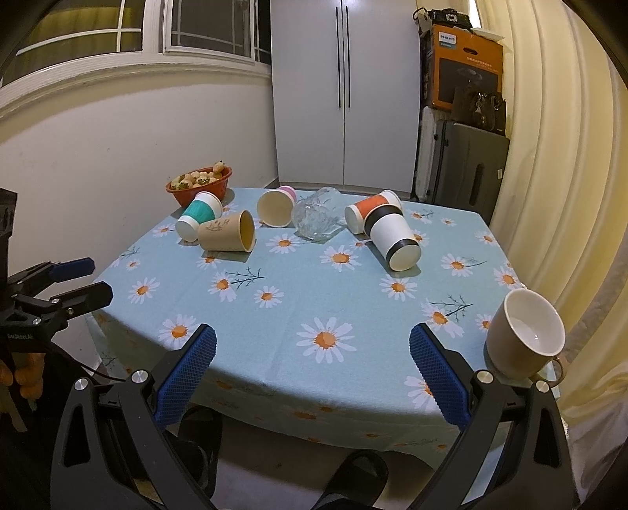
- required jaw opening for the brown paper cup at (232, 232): 6cm
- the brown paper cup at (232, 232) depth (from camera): 37cm
